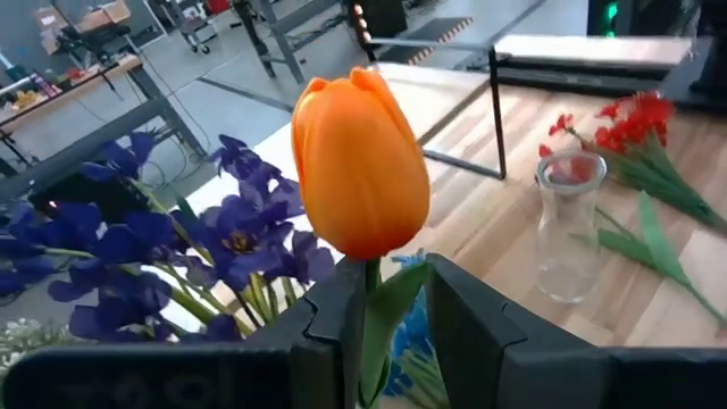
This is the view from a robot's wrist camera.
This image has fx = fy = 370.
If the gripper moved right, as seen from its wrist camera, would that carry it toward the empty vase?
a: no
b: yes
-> b
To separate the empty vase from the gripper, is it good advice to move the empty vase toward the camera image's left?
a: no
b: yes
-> a
